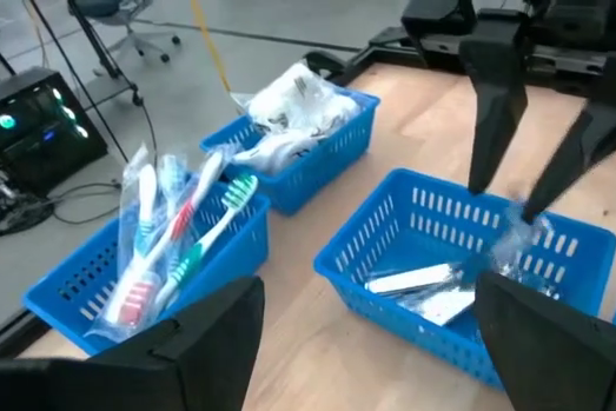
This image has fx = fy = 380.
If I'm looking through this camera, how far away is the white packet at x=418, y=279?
Approx. 0.279 m
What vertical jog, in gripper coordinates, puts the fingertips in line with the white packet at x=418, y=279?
0.084 m down
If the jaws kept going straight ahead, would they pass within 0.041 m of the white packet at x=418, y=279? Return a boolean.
False
